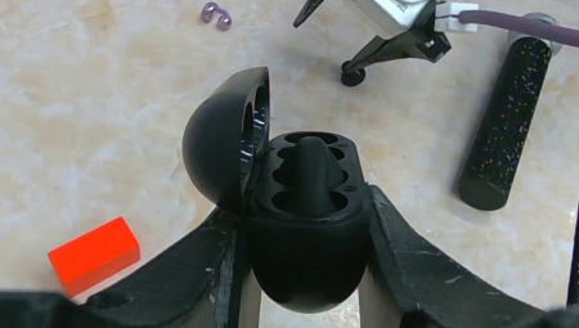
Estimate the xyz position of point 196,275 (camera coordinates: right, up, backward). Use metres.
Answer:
(-0.014, -0.017, -0.086)

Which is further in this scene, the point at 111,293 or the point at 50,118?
the point at 50,118

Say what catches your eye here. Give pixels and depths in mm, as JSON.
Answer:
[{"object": "small red block", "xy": [94, 255], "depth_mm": 353}]

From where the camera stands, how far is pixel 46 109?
1.428 ft

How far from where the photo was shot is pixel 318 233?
3.95 inches

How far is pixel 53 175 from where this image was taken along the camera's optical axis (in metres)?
0.406

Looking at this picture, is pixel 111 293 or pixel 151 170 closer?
pixel 111 293

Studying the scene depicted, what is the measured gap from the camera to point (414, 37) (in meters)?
0.325

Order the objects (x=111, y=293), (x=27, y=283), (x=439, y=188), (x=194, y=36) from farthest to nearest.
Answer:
(x=194, y=36), (x=439, y=188), (x=27, y=283), (x=111, y=293)

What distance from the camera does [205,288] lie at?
8.1 centimetres

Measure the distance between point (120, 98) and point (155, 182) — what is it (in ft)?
0.278

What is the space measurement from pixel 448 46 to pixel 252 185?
0.297 meters

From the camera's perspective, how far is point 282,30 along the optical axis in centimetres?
52.4

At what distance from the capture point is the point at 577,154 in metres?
0.496

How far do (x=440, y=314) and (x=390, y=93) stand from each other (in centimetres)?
44.8

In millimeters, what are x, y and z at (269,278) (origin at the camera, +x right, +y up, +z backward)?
(-4, -21, -106)

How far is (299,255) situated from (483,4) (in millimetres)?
571

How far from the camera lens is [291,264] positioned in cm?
10.2
